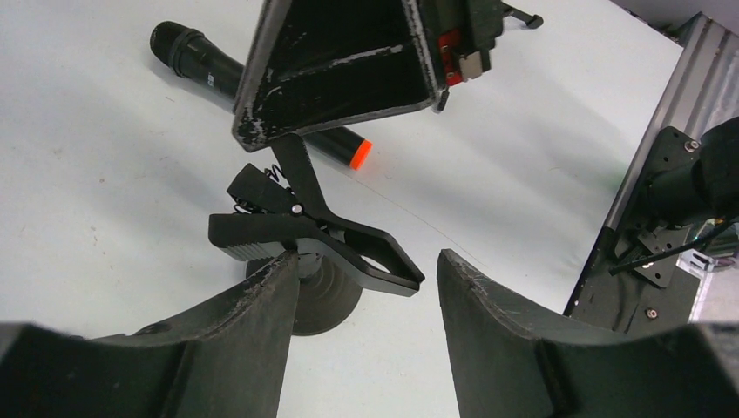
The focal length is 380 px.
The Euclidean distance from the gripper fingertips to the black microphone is 0.329 m.
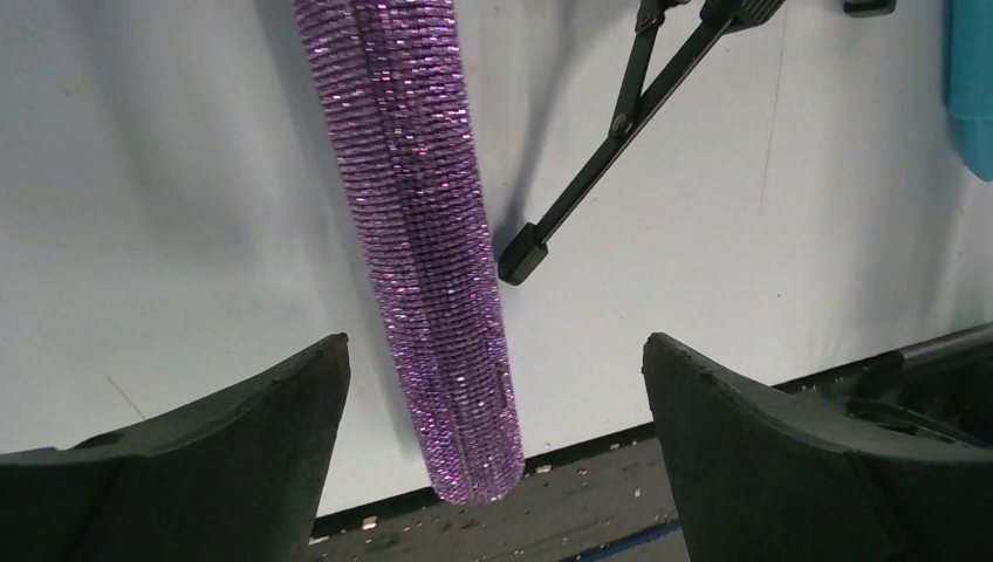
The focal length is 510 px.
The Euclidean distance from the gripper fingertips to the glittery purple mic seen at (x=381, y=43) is 0.086 m.
